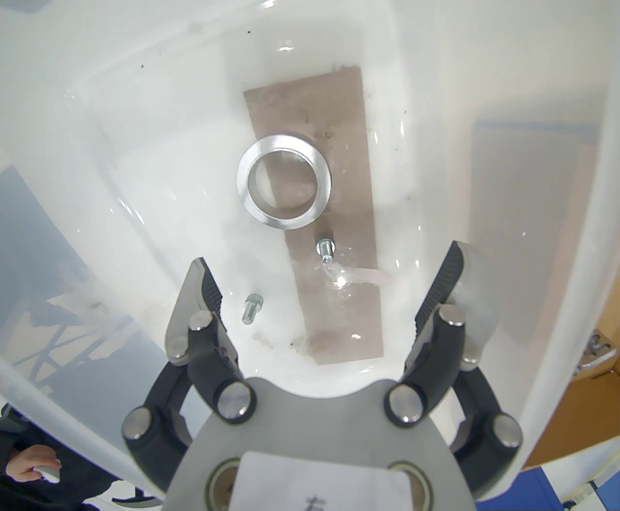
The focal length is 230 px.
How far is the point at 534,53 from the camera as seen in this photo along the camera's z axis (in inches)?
4.33

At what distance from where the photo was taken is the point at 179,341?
0.080m

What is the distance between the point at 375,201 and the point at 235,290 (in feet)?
0.390

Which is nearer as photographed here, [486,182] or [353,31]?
[353,31]

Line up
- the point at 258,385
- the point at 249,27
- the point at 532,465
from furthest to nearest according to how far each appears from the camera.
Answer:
the point at 532,465, the point at 249,27, the point at 258,385

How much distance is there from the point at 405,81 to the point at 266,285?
151 millimetres

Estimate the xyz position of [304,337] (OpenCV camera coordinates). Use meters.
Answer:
(-0.012, 0.082, 0.197)

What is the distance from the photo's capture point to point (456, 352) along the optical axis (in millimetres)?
70

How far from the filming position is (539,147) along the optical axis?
13.1cm

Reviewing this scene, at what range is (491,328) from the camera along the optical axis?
82 mm

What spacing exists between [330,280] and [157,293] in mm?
133

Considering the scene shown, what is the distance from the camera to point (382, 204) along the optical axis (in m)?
0.147

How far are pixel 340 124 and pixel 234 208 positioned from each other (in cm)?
7.9

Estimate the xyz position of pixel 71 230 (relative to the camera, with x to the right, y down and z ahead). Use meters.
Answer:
(-0.166, -0.007, 0.140)

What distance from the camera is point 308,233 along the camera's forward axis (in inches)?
6.06

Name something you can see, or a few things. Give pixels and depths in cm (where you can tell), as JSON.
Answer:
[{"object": "silver metal ring", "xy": [284, 181]}, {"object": "small stud", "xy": [326, 248], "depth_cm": 15.0}, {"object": "clear plastic bin", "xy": [146, 159]}, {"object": "short bolt", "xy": [252, 307], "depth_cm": 16.7}]

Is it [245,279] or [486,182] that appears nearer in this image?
[486,182]

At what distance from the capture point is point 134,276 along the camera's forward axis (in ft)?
0.523
